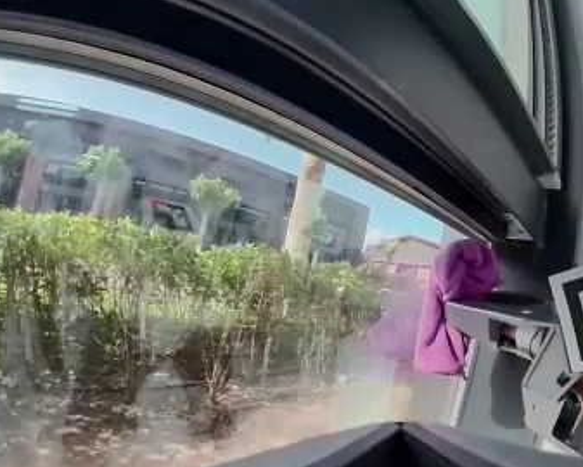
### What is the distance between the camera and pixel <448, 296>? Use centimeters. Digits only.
20.8

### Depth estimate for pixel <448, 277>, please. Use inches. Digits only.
8.3

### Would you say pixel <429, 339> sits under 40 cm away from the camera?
Yes.

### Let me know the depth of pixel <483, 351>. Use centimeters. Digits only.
27.7

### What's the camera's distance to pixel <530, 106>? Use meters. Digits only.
0.263

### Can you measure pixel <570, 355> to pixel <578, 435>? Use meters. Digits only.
0.096

